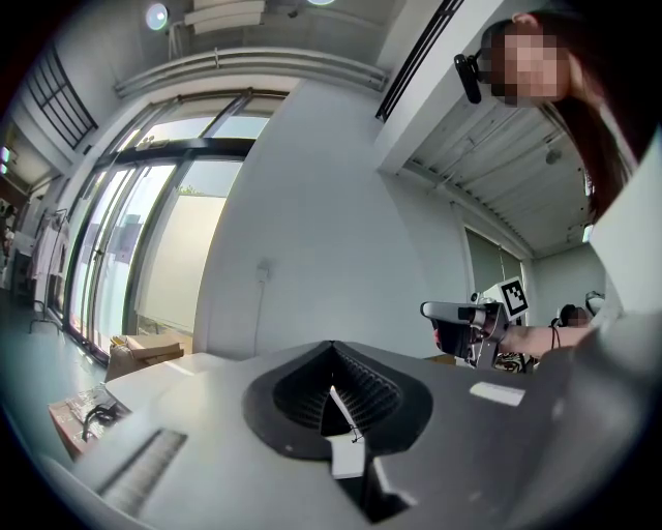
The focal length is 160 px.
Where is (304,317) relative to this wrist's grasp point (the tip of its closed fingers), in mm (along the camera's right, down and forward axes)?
(-170, 277, 796)

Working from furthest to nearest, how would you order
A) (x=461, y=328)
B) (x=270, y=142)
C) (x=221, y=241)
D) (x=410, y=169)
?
1. (x=410, y=169)
2. (x=270, y=142)
3. (x=221, y=241)
4. (x=461, y=328)

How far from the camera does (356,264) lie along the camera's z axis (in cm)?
106.7

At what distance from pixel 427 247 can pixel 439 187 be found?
2.531ft

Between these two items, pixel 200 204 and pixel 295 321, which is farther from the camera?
pixel 200 204

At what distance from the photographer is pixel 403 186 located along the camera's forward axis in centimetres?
140.5

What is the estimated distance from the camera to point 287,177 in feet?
3.65

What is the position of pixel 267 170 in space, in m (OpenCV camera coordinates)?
(-0.514, -0.745, 1.092)

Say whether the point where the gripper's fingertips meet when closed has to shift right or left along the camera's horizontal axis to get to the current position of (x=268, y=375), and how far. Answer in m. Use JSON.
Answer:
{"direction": "left", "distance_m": 0.035}

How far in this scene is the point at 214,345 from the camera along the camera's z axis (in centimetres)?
73.1

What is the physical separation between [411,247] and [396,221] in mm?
261

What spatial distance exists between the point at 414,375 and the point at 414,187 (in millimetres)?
1836

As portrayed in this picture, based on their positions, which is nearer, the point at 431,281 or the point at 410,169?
the point at 431,281

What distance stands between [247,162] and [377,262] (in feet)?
4.35

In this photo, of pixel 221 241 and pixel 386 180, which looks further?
pixel 386 180

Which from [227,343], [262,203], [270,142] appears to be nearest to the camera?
[227,343]

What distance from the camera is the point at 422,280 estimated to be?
1177 mm

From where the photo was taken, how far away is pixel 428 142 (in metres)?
1.17

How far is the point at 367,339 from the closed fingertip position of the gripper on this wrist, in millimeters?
988

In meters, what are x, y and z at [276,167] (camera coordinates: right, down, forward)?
(-0.447, -0.782, 1.117)

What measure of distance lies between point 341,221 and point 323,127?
1.20m

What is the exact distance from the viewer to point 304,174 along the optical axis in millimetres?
1157

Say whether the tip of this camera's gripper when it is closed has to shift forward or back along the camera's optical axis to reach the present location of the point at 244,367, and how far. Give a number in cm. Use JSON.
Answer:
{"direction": "back", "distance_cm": 5.1}

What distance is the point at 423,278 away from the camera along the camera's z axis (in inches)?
46.58

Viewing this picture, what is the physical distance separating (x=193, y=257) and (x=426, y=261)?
2.05 m

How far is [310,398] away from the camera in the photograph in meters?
0.07

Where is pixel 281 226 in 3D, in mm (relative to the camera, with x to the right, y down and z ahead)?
(-335, -248, 1011)
